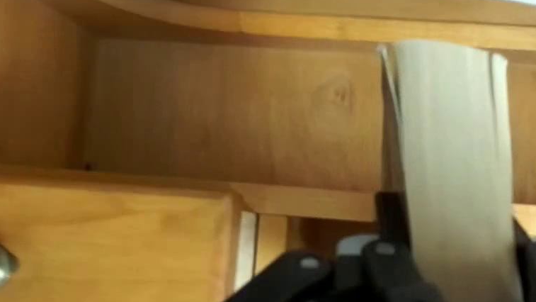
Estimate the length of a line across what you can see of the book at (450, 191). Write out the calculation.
Real size ≈ 3.1 cm
Edge pixels: (405, 194), (512, 187)
Size in pixels = √((512 - 405)² + (194 - 187)²) = 107 px
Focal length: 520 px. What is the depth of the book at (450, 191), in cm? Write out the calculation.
Distance from the camera = focal length · real size / size in pixels = 520 · 3.1 / 107 = 15.1 cm
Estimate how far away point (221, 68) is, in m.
0.473
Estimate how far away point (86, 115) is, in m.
0.473
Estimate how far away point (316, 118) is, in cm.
46.6
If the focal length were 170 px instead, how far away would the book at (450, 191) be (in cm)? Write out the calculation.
Distance from the camera = focal length · real size / size in pixels = 170 · 3.1 / 107 = 4.9 cm
